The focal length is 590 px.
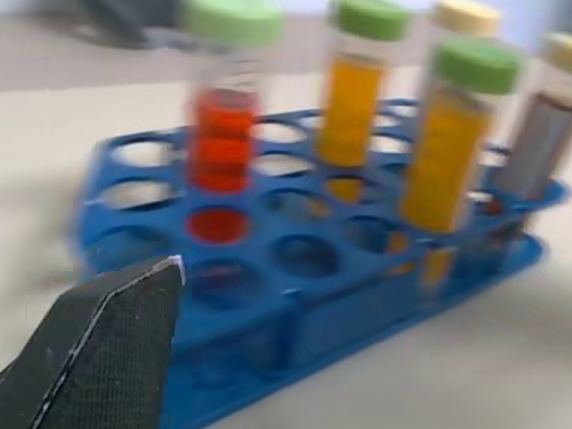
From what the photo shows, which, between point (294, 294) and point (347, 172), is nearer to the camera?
point (294, 294)

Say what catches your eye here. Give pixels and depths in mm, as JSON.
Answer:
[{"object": "green cap", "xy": [233, 18], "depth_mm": 211}]

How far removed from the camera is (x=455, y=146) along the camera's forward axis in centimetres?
22.5

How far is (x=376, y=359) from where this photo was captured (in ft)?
0.78

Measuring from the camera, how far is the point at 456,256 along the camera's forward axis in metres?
0.27

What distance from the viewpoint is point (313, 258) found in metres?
0.23

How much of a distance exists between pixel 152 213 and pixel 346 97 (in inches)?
4.08

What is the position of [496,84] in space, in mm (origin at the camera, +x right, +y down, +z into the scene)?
(76, -47, 207)

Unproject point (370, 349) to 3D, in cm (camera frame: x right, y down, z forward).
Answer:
(3.5, 5.6, 24.4)

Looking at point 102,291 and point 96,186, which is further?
point 96,186

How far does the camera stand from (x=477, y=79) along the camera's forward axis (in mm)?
207

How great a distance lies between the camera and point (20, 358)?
0.218 ft

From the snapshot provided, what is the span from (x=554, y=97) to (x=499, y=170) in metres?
0.05

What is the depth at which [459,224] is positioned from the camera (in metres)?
0.25

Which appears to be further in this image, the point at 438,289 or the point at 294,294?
the point at 438,289

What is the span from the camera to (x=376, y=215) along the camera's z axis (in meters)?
0.25

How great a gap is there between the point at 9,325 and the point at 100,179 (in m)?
0.07

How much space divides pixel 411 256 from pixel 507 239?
0.08m
